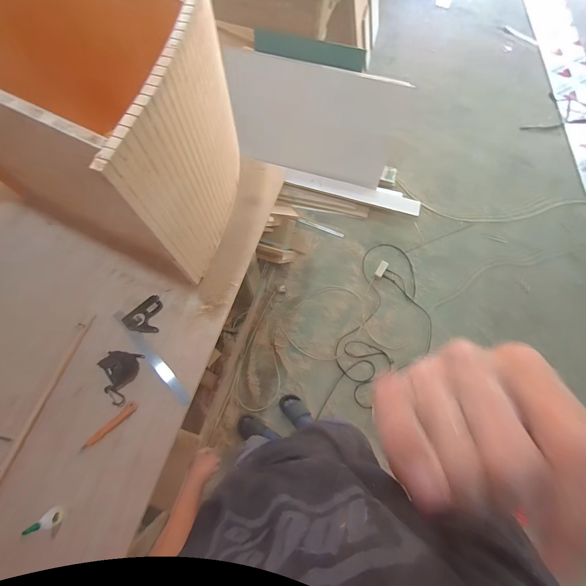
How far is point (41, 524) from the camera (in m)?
0.587
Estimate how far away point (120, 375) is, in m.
0.689
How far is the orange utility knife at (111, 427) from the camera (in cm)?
69.5
